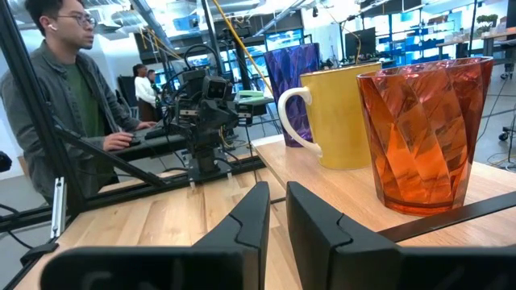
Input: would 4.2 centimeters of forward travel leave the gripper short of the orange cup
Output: yes
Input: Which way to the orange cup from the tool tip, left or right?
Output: right
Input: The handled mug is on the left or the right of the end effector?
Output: right
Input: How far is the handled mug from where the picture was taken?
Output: 27.9 centimeters
